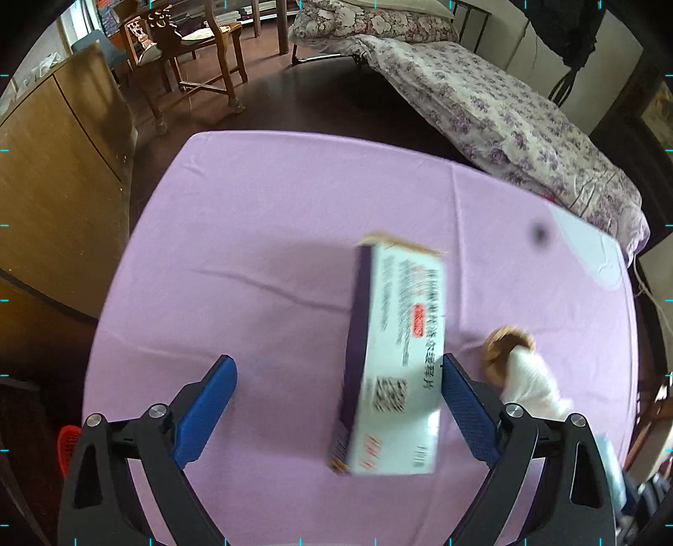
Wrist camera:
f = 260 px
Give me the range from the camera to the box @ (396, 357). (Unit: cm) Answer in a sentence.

The box @ (396, 357) sits 9.9 centimeters from the camera.

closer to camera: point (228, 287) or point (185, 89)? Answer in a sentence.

Between point (228, 287) and point (185, 89), the one more in the foreground is point (228, 287).

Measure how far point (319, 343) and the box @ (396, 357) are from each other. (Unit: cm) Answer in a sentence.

The segment joining point (319, 343) and the box @ (396, 357) has a length of 4.0 centimeters.

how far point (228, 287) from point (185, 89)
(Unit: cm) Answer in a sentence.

Taking depth into account, point (228, 287) and point (185, 89) are 169.4 centimeters apart.

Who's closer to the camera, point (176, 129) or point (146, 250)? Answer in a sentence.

Between point (176, 129) and point (146, 250), the one more in the foreground is point (146, 250).

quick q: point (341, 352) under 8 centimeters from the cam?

No

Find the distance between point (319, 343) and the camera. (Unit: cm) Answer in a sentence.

The distance from the camera to point (319, 343) is 12.3 centimeters.

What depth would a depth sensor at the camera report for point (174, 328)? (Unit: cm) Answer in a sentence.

The distance between the camera and point (174, 328) comes out to 12.1 centimeters.

